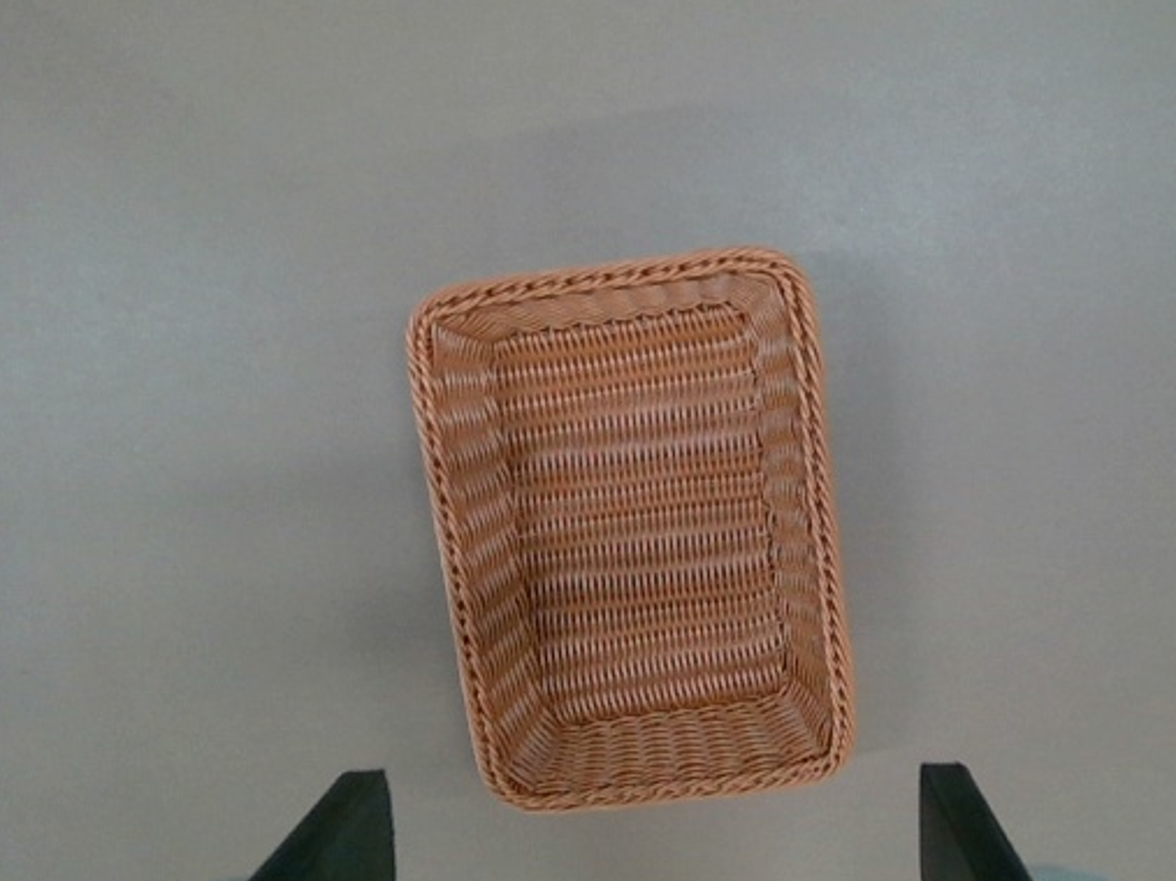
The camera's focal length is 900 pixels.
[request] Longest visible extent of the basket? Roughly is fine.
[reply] 34 cm
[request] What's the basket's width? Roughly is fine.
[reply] 24 cm
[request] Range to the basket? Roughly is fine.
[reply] 60 cm
